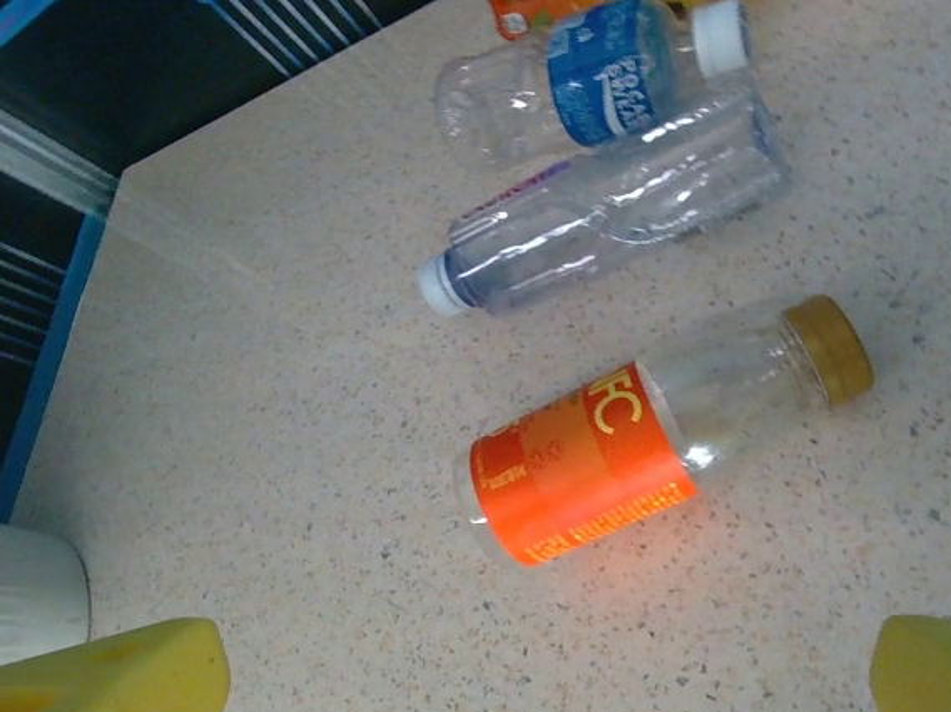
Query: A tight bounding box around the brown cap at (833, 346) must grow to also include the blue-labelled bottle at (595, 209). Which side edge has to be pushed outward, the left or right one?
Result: left
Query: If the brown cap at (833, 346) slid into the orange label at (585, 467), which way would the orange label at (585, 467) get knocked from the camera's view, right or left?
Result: left
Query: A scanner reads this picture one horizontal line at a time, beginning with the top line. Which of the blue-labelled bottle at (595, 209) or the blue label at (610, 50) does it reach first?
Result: the blue label
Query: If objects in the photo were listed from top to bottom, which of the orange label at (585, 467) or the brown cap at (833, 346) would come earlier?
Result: the brown cap
